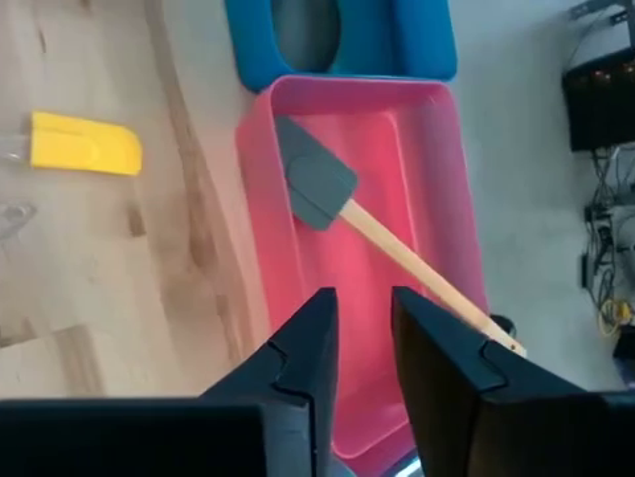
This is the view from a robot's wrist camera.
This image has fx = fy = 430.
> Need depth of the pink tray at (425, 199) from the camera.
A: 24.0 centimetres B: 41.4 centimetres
B
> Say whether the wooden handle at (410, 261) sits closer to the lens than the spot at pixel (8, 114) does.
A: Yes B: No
B
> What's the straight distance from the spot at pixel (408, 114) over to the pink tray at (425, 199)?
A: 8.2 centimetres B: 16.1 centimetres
A
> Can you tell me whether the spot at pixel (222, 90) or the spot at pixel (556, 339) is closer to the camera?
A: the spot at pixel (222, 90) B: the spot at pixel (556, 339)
A
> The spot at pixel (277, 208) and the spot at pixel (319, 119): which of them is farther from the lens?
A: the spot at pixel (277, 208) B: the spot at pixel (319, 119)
B
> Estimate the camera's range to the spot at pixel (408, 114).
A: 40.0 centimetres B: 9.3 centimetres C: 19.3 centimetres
A
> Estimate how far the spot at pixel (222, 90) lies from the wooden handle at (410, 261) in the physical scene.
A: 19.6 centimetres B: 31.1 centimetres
A
